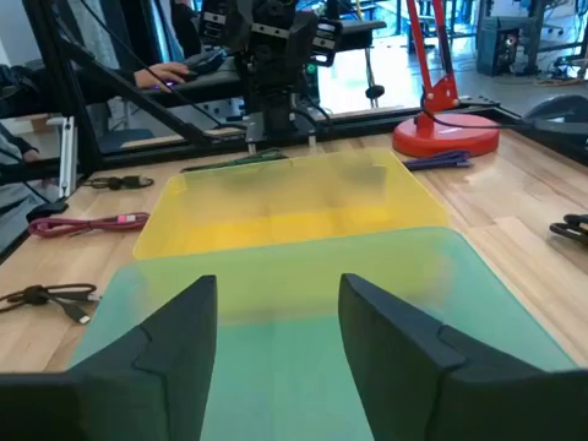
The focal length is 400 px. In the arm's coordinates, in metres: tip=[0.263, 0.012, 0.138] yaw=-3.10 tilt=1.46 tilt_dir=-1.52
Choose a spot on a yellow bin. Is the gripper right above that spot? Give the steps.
Yellow bin: at (347, 194)
Where the gripper would land: below the picture
Error right in the picture ≈ 0.092 m
Error up in the picture ≈ 0.339 m
Picture right, in the arm's axes = (cos(yaw), sin(yaw)) = (cos(-3.10), sin(-3.10)) = (-0.999, -0.042)
Picture up, in the arm's axes = (-sin(yaw), cos(yaw)) = (0.042, -0.999)
Move = error right * picture right + error up * picture up = 0.092 * (-0.999, -0.042) + 0.339 * (0.042, -0.999) = (-0.078, -0.343) m
Goal = tip + move = (0.263, 0.012) + (-0.078, -0.343) = (0.185, -0.331) m
Length of the move = sqrt((-0.078)^2 + (-0.343)^2) = 0.352 m
Lined up (within 0.02 m)? 0.352 >= 0.02, so no
